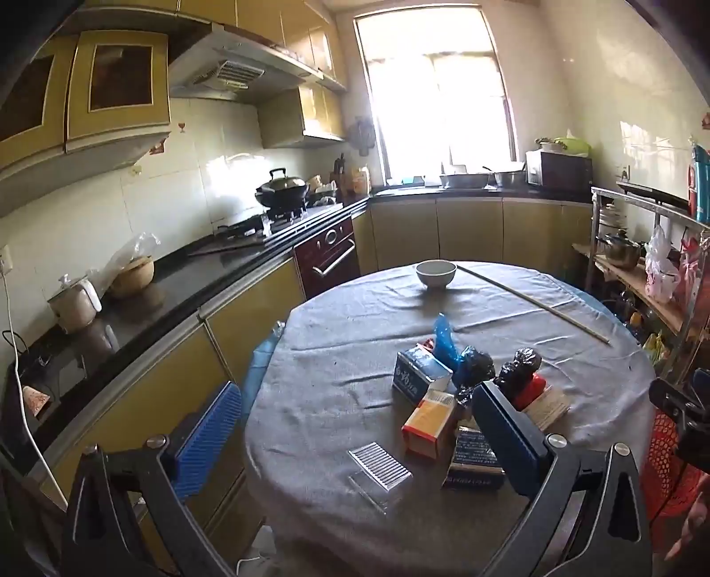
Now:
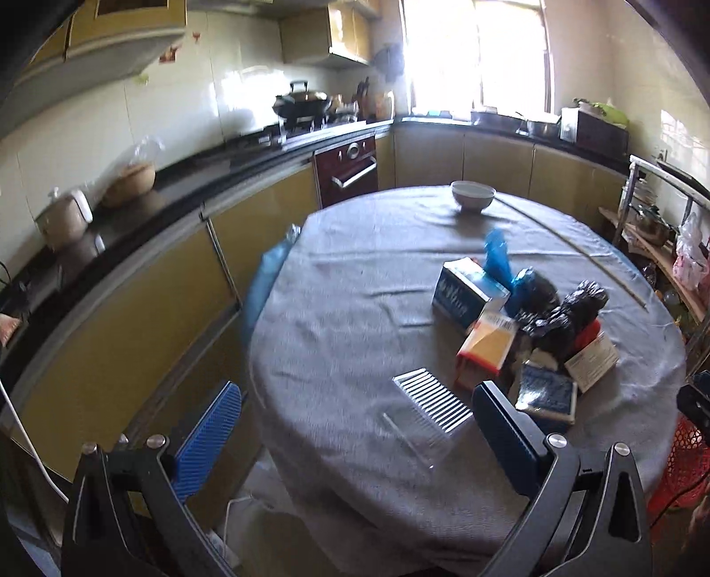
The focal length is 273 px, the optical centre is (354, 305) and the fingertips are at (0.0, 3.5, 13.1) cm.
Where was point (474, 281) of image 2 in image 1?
[420, 366]
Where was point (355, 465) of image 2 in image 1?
[328, 514]
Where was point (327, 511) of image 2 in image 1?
[310, 561]
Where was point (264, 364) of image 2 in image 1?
[258, 443]
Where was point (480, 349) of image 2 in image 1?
[420, 423]
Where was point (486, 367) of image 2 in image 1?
[426, 437]
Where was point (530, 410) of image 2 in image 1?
[463, 468]
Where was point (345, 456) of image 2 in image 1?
[321, 508]
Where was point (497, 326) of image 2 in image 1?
[438, 402]
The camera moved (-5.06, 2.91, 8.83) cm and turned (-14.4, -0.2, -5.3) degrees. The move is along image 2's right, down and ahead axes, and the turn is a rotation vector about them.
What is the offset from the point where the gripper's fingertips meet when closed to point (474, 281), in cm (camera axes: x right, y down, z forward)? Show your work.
Match in image 1: (420, 366)
Lens distortion: too large to triangulate
Estimated depth: about 31.5 cm
Right of the camera: about 14.8 cm
Down from the camera: about -2.9 cm
Offset = (right, down, depth) - fingertips = (14.8, -2.9, 31.5) - (0.0, 3.5, 13.1) = (14.8, -6.4, 18.4) cm
Would the fingertips close on that exact spot? no
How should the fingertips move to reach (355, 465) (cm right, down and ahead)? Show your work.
Match in image 1: (328, 514)
Lens distortion: too large to triangulate
Estimated depth: about 21.5 cm
Right of the camera: about 0.1 cm
Down from the camera: about 14.4 cm
Offset = (right, down, depth) - fingertips = (0.1, 14.4, 21.5) - (0.0, 3.5, 13.1) = (0.1, 10.9, 8.4) cm
Would the fingertips close on that exact spot? no
